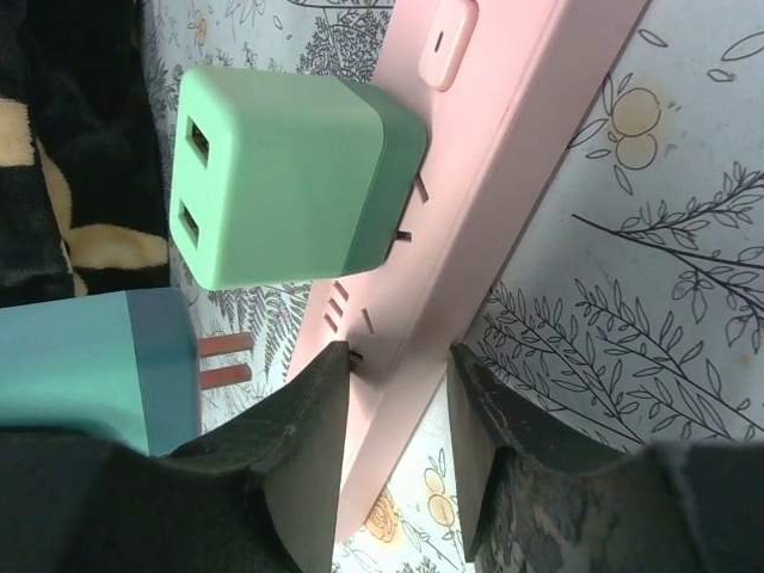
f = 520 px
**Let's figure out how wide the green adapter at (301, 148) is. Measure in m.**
0.050 metres

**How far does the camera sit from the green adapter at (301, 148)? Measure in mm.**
93 millimetres

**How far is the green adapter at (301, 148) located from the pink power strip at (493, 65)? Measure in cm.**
3.9 centimetres

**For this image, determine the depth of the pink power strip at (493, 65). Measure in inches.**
3.8 inches

